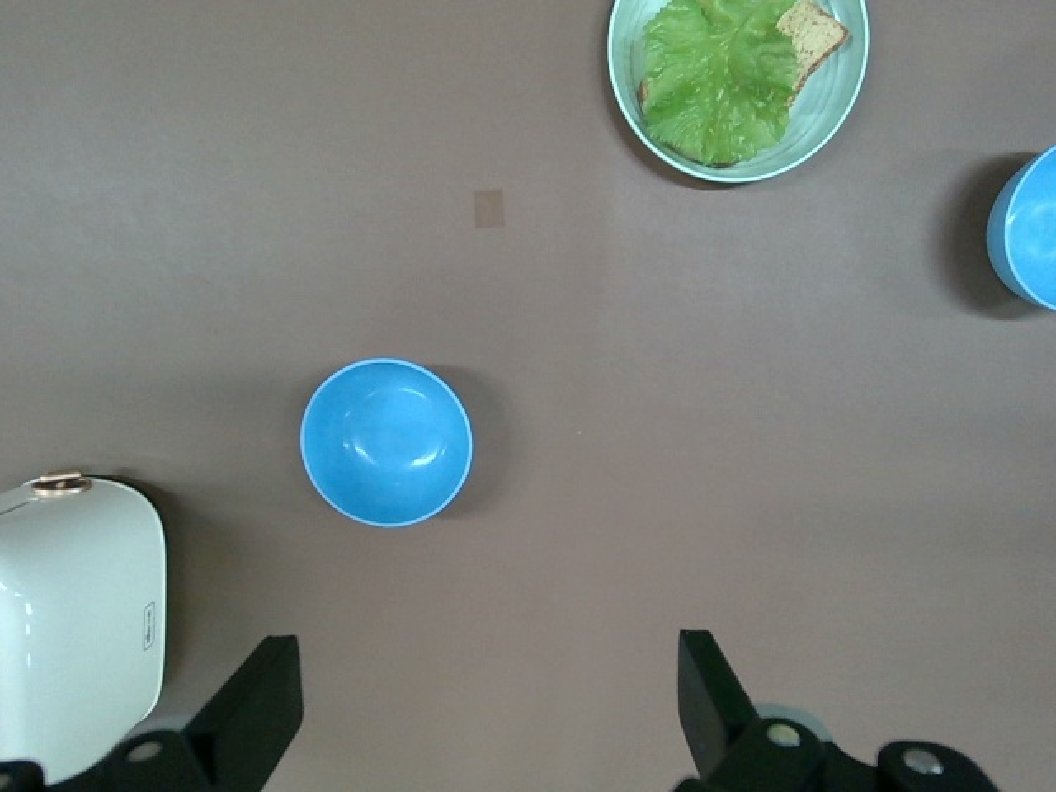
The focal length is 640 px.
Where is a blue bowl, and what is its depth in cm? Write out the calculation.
Pixel: (386, 436)
Edge pixels: (325, 381), (448, 504)
Size in the image = sqrt((448 - 325)**2 + (504 - 381)**2) = 174 px
Real size ~ 13.8 cm
Depth = focal length * real size / size in the image = 640 * 13.8 / 174 = 50.8 cm
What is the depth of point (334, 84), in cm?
50.8
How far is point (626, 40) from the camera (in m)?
0.488
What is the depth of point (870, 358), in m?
0.542
